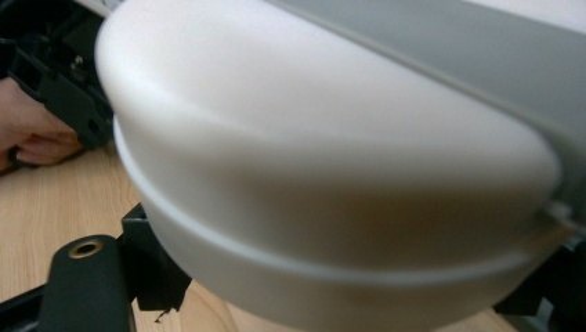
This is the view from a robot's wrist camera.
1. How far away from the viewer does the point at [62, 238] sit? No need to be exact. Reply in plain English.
I'd say 21 cm.
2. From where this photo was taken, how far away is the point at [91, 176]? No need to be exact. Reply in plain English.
That's 26 cm.
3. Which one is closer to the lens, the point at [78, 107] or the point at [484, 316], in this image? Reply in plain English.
That would be the point at [484, 316].
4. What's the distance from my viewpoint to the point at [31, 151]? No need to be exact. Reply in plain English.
Roughly 25 cm from the viewpoint.
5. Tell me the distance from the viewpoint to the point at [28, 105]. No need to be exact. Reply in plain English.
I'd estimate 22 cm.
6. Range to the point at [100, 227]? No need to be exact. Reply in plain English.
22 cm, roughly.
